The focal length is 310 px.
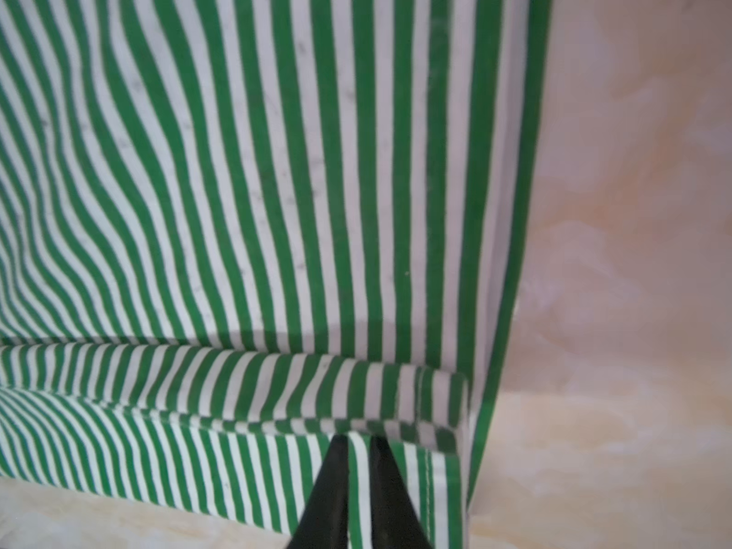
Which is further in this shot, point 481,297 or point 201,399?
point 201,399

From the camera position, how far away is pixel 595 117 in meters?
0.072

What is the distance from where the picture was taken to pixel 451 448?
4.07 inches

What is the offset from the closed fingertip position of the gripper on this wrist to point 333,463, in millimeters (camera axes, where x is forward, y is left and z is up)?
(-16, 5, 5)

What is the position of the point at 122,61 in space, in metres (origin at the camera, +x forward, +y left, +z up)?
(0.081, 0.066, 0.054)

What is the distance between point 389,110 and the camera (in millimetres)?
77

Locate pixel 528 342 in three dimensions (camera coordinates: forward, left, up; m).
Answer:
(0.096, -0.050, -0.020)

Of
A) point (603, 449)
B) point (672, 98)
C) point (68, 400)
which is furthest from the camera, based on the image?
point (68, 400)

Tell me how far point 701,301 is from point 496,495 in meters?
0.093

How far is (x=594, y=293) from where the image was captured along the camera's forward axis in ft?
0.286

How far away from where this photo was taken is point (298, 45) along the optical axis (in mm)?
74

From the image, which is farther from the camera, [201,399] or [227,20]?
[201,399]

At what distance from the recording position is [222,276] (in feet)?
0.338

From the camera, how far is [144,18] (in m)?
0.076

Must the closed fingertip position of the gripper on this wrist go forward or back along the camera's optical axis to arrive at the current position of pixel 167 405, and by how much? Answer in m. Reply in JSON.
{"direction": "forward", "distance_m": 0.024}

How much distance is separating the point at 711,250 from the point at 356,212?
0.294ft

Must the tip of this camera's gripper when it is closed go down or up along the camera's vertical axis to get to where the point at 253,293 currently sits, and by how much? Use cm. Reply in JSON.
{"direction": "up", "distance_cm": 4.4}

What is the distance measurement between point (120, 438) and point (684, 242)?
22.8 cm

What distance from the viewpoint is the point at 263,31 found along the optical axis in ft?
0.241

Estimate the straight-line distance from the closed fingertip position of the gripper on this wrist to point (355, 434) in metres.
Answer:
0.010

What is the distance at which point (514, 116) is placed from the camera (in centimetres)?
7.4

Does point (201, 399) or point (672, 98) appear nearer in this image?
point (672, 98)

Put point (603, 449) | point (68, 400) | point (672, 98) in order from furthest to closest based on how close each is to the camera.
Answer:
point (68, 400)
point (603, 449)
point (672, 98)

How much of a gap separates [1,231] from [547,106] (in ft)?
0.600

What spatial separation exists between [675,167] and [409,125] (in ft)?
0.203

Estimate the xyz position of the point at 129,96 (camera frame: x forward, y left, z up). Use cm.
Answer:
(8.4, 6.7, 4.7)

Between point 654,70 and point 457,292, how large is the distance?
0.063 meters
